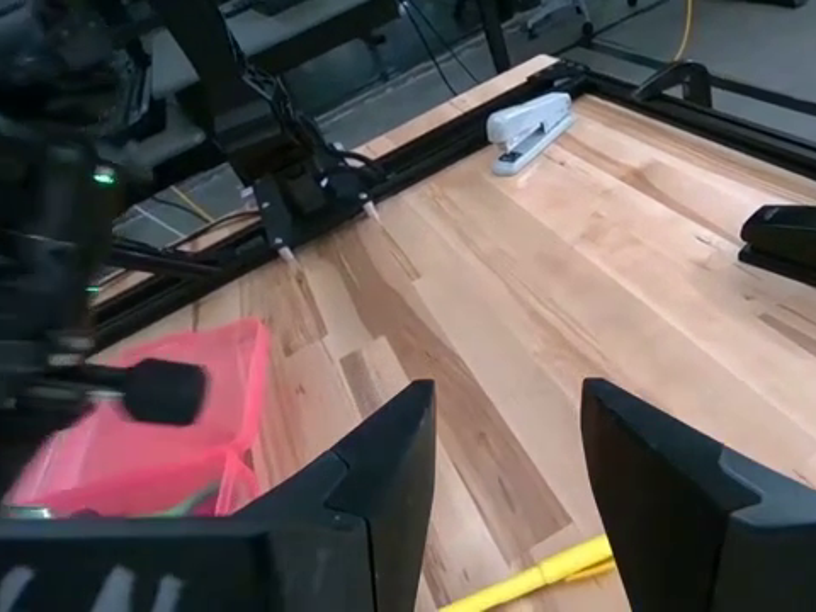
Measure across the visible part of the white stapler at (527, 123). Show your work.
Physical span: about 5.5 cm
Opposite edges: (521, 105), (538, 153)
Apparent span = sqrt((538 - 521)^2 + (153 - 105)^2) = 51 px
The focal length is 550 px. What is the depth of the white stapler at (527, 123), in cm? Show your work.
Depth = focal length * physical span / apparent span = 550 * 5.5 / 51 = 59.3 cm
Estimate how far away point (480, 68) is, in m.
3.296
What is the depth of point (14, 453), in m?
0.245
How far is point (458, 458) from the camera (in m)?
0.362
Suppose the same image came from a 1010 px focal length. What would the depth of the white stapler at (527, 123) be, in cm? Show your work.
Depth = focal length * physical span / apparent span = 1010 * 5.5 / 51 = 108.9 cm
